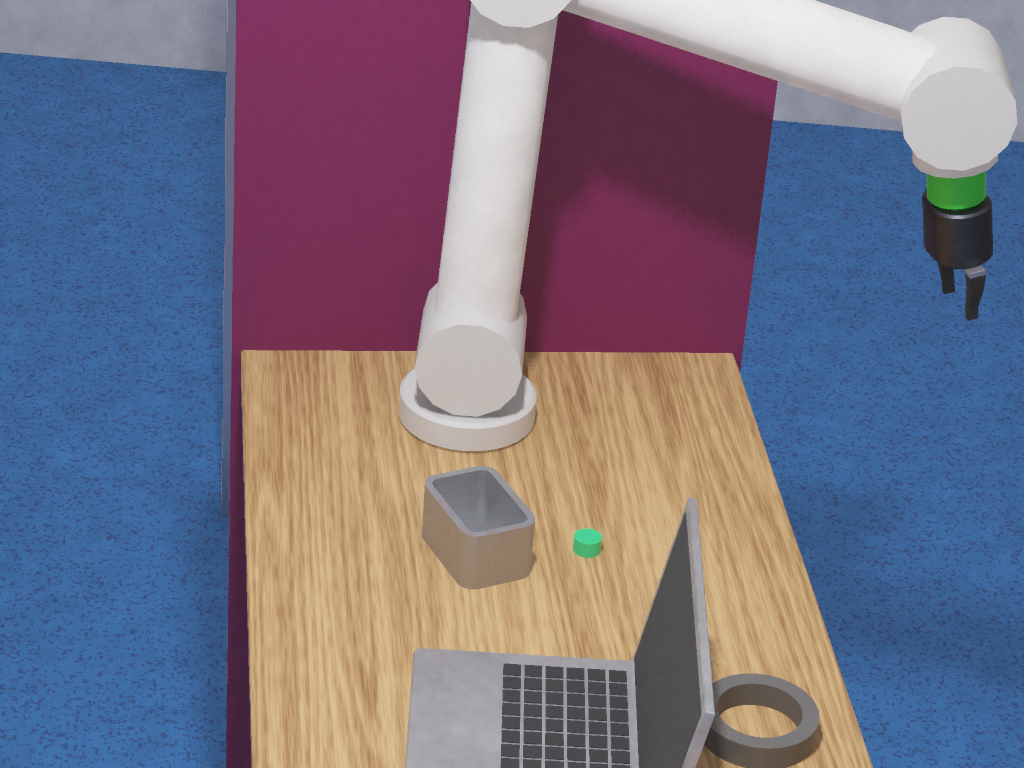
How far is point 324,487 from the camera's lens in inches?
103.05

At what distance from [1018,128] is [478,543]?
11.089ft

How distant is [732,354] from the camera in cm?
289.7

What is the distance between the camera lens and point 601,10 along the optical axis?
97.01 inches

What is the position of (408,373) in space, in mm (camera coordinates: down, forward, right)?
(-11, 2751, -108)

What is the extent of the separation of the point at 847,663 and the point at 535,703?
1.723 m

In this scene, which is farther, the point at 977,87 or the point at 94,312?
the point at 94,312

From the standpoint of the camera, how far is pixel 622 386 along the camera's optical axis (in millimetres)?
2823

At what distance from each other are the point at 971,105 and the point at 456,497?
61.6cm

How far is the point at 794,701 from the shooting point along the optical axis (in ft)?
7.667

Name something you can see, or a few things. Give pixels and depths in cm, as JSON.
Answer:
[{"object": "bin", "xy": [478, 527], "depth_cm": 257.0}]

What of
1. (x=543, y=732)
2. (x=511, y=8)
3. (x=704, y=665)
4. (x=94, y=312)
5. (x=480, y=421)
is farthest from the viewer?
(x=94, y=312)

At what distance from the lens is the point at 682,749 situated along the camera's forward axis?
6.854 ft

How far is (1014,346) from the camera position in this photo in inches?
190.43

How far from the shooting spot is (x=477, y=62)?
250.7cm

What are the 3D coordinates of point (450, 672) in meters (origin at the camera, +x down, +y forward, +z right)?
(0.258, 2.355, -0.055)

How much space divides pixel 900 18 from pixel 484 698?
3.411 metres

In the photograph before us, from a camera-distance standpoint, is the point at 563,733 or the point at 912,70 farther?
the point at 912,70
